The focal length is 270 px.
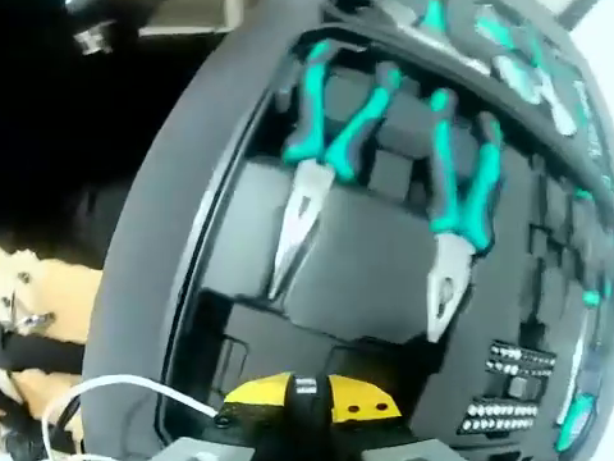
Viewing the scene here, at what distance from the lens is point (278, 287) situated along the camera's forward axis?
0.397ft

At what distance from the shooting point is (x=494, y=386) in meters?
0.111

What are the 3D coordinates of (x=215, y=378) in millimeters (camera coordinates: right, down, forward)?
(-52, 81, 128)

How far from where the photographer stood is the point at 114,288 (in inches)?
5.59

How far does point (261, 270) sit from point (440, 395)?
112mm

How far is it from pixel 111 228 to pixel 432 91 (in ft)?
1.187

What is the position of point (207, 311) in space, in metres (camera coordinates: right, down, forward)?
(-0.049, 0.039, 0.122)

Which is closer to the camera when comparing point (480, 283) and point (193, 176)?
point (480, 283)

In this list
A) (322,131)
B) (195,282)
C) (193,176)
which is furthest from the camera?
(193,176)

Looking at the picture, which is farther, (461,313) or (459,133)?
(459,133)

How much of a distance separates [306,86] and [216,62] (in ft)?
0.327

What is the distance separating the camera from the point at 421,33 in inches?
6.25

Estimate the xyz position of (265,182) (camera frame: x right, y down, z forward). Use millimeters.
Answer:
(-19, -23, 124)

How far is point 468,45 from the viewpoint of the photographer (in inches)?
6.38

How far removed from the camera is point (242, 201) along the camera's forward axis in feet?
0.398

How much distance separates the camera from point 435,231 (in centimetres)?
12.7

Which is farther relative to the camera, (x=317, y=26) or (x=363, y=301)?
(x=317, y=26)

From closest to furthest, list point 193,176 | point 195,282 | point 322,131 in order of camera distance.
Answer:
1. point 195,282
2. point 322,131
3. point 193,176

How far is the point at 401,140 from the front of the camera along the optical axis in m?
0.139

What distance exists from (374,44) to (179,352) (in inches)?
8.49

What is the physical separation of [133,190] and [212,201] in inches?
3.44

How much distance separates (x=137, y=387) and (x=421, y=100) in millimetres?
256

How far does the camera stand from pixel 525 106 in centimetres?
14.8
